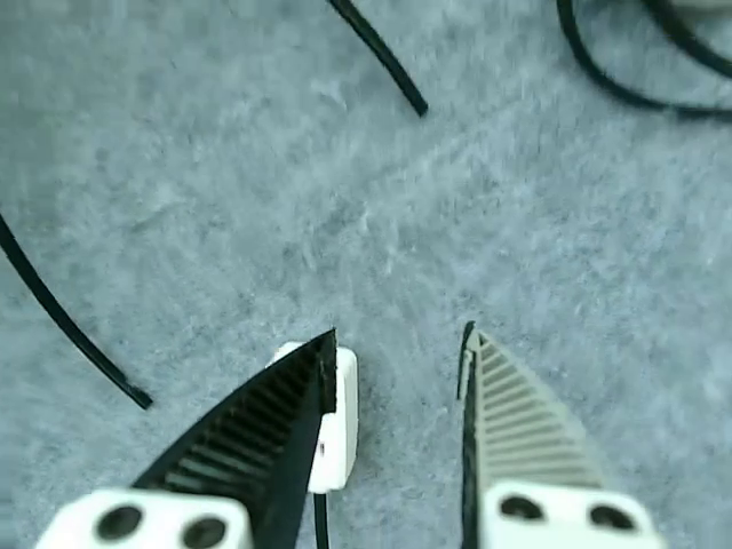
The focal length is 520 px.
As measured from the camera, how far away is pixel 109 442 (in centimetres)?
21.7

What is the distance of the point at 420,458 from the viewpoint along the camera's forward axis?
21.3 centimetres

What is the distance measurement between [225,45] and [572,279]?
0.462 feet

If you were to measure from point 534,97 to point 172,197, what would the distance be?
126mm

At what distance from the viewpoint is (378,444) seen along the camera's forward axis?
212 mm

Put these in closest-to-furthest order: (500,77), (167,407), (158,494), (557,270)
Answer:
1. (158,494)
2. (500,77)
3. (557,270)
4. (167,407)

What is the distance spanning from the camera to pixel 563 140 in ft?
0.56

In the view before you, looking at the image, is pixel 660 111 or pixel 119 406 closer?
pixel 660 111

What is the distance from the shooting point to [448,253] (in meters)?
0.18

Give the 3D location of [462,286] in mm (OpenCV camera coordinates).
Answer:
(35, 4, 188)

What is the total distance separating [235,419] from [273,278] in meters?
0.10

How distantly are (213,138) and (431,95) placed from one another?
7.3 cm

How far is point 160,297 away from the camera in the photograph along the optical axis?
194 millimetres

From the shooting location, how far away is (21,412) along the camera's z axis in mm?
214

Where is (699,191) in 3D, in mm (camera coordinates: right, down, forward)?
(112, -28, 173)

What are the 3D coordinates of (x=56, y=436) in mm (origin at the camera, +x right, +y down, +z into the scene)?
(-129, 68, 217)

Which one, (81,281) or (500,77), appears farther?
(81,281)

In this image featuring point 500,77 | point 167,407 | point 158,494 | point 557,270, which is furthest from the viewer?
point 167,407

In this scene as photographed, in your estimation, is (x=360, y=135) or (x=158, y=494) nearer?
(x=158, y=494)

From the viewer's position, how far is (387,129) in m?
0.17

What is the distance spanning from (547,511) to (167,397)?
0.564ft

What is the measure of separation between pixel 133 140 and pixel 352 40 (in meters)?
0.08

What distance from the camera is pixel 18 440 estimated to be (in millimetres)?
219
